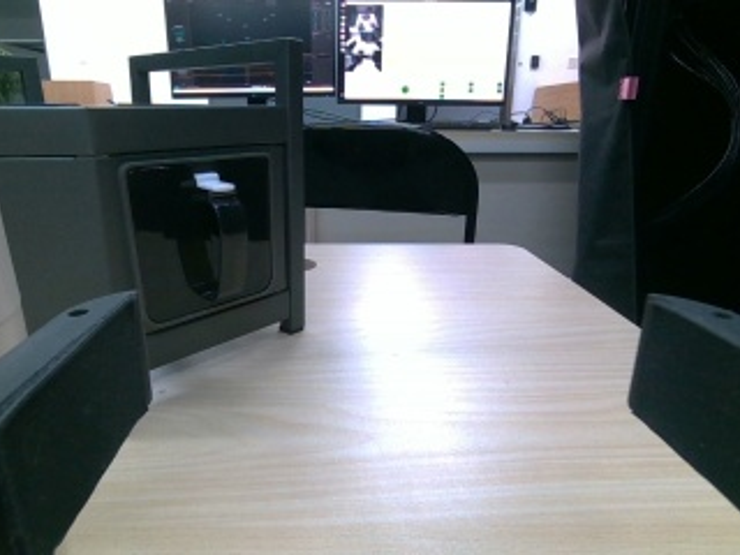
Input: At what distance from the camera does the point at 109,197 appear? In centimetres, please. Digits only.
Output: 16.7
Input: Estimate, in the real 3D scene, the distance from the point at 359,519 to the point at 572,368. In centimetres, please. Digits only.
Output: 14.0
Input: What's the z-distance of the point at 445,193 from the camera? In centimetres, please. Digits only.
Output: 94.7
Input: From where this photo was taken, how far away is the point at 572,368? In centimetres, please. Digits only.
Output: 23.5
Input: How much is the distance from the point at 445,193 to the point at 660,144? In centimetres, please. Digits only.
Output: 69.7
